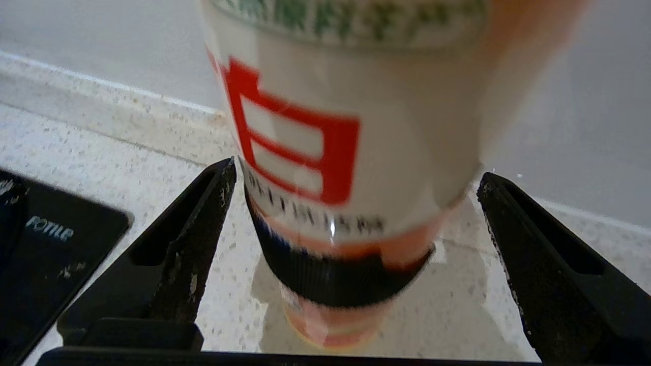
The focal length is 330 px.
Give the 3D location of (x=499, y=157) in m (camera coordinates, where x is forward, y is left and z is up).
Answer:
(0.176, -0.093, 0.016)

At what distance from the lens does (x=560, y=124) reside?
153mm

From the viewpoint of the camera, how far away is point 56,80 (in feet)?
0.75

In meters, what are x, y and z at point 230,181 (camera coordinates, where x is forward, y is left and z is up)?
(0.116, 0.034, 0.002)

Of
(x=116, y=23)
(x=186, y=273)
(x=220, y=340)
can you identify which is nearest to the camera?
(x=186, y=273)

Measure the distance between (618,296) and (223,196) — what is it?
105 mm

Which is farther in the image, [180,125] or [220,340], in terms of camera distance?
[180,125]

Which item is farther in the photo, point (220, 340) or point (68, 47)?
point (68, 47)

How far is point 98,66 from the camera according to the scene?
21.9cm

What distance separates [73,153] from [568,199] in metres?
0.33

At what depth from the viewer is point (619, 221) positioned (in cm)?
17.4

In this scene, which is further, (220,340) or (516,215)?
(220,340)

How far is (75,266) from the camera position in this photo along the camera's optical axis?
0.620 ft

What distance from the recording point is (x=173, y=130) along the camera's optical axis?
0.723 feet

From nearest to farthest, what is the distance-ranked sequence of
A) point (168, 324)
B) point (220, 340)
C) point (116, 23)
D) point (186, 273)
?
1. point (168, 324)
2. point (186, 273)
3. point (220, 340)
4. point (116, 23)

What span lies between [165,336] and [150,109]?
197 millimetres

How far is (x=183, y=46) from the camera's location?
19.2 cm

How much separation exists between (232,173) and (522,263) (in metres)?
0.10

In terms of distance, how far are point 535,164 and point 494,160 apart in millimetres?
20

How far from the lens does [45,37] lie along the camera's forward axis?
21.7 cm

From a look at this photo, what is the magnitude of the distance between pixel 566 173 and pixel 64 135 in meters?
0.34

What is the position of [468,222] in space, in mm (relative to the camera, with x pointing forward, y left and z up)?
(189, -81, -20)

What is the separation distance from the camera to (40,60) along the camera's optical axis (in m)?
0.23
